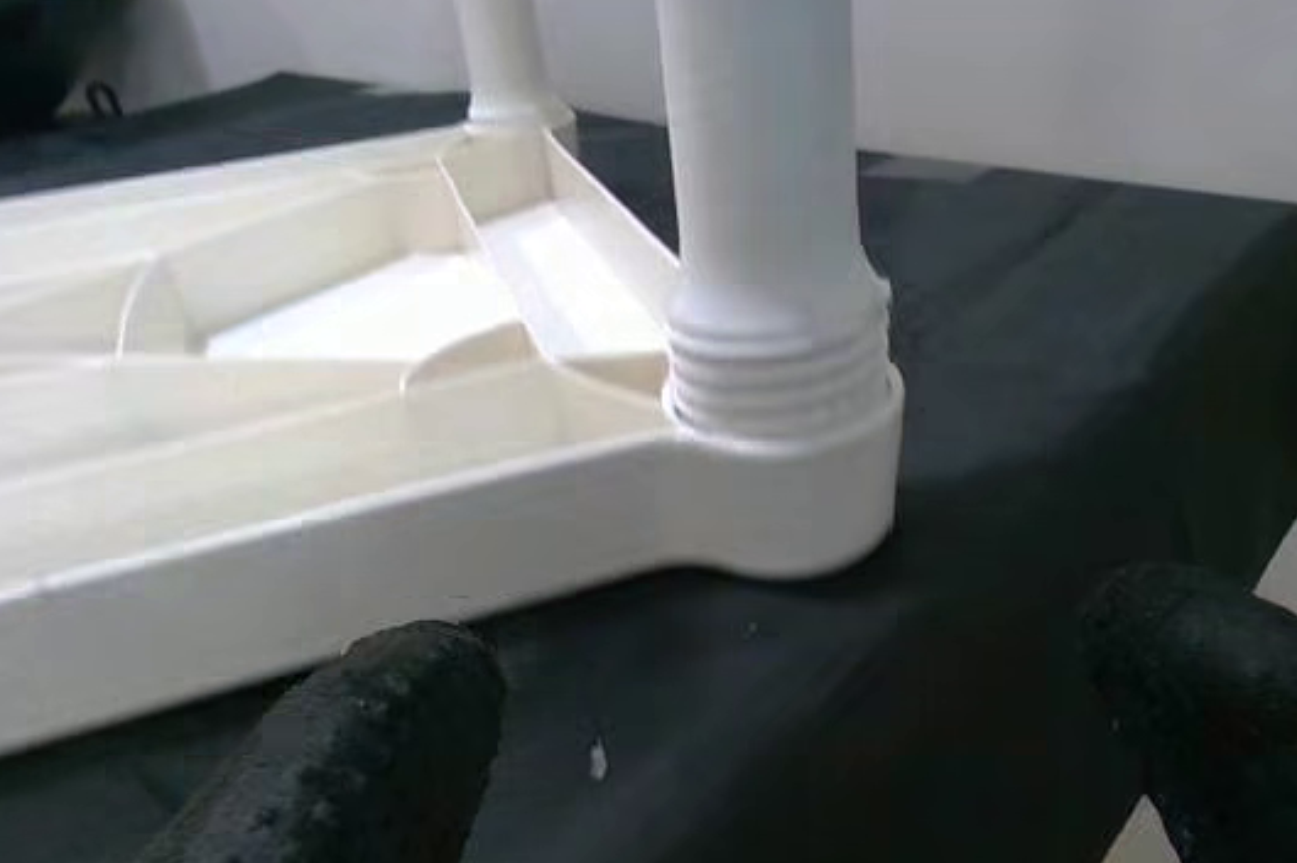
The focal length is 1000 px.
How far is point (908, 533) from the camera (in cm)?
25.6
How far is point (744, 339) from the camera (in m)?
0.220
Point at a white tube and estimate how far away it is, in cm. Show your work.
Location: (778, 307)
Opposite edges: (679, 207), (855, 201)
Apparent size = √((855 − 679)² + (207 − 201)²) = 176 px
Physical size ≈ 3.8 cm
Depth = focal length × physical size ÷ apparent size = 1000 × 3.8 ÷ 176 = 21.6 cm
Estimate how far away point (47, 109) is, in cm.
84.0
